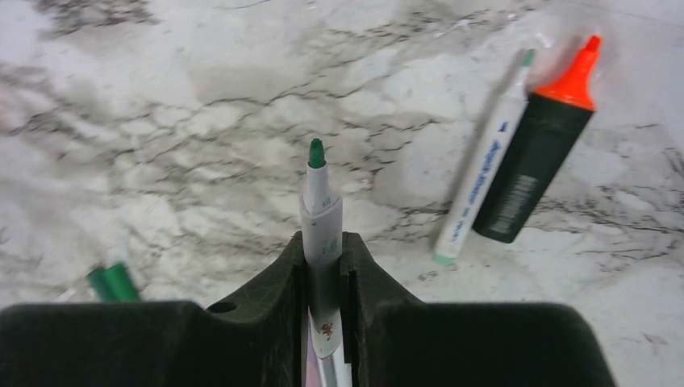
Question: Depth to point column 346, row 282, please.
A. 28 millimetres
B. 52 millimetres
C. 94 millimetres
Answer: C

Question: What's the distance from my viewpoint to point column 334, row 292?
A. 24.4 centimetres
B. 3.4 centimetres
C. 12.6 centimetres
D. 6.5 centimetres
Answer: C

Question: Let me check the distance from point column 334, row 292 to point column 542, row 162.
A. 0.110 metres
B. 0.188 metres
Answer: A

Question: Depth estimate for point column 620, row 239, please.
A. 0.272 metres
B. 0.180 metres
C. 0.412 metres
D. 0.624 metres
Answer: B

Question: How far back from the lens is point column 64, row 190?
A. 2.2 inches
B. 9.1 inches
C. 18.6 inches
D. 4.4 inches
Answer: B

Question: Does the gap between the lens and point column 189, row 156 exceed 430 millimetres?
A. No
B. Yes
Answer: A

